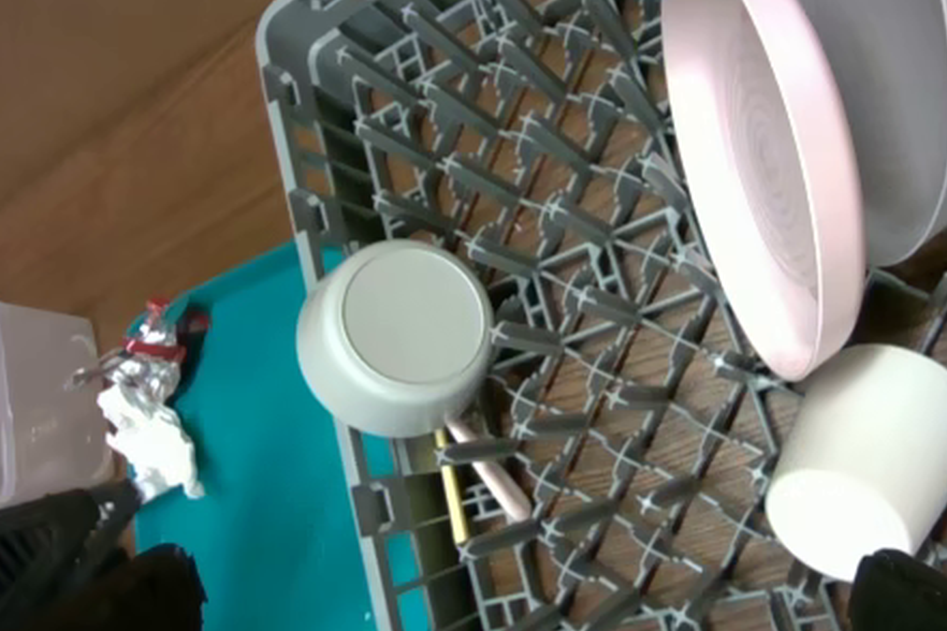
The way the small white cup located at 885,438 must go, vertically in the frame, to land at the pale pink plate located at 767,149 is up.
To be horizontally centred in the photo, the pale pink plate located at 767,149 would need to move left.
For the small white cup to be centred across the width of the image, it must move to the left.
